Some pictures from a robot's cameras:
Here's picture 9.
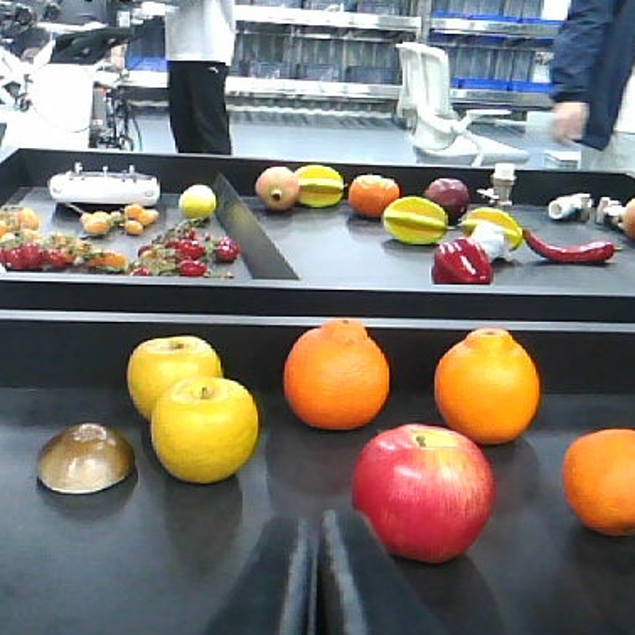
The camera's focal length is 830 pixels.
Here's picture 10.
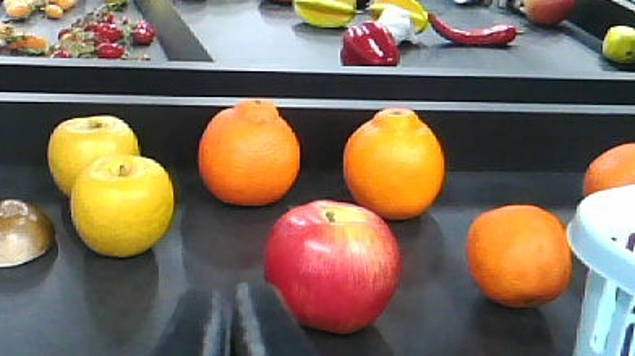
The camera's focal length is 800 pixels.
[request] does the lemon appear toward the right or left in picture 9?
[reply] Left
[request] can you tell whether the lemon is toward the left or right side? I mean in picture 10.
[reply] Left
